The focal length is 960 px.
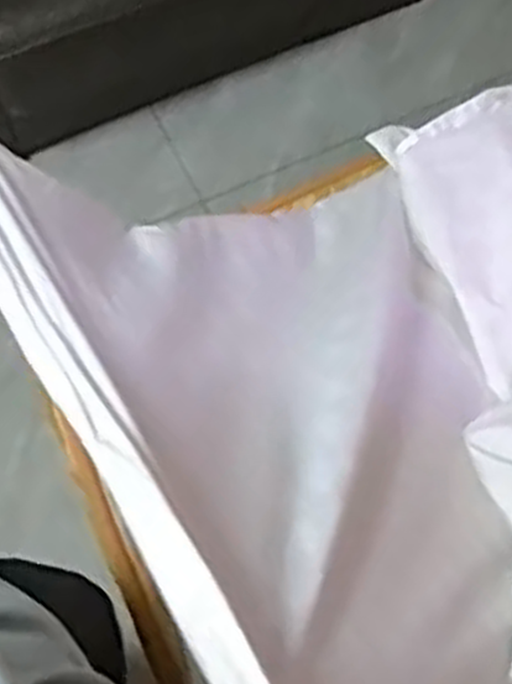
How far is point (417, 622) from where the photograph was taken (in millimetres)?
638

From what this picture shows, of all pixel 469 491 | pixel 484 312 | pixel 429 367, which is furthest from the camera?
pixel 484 312

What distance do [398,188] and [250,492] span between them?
0.550 metres

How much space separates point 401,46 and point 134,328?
1323 millimetres

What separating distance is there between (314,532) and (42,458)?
1051mm

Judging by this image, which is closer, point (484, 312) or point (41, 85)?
point (484, 312)

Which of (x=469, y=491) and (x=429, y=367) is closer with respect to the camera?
(x=469, y=491)

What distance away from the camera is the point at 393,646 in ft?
1.977

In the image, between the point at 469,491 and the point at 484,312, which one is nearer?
the point at 469,491

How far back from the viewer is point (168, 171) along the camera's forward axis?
167.2 centimetres

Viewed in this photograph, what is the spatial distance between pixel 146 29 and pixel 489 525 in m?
0.968

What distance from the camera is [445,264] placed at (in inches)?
39.89

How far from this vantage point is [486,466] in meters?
0.823

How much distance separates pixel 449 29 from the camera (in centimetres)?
177.5

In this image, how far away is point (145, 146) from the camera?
1676 millimetres

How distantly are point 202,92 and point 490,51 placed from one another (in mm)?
540

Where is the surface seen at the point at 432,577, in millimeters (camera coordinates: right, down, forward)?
(115, 152, 679)

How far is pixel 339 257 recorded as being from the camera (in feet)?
3.061

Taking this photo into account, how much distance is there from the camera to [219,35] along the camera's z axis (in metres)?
1.601

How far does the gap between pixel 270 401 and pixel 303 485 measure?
0.273ft

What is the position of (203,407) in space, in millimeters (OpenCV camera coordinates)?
(-34, 40, 616)

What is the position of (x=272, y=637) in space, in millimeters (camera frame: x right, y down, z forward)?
(7, 148, 520)

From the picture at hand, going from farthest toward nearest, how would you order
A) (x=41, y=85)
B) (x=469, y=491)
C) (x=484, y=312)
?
1. (x=41, y=85)
2. (x=484, y=312)
3. (x=469, y=491)
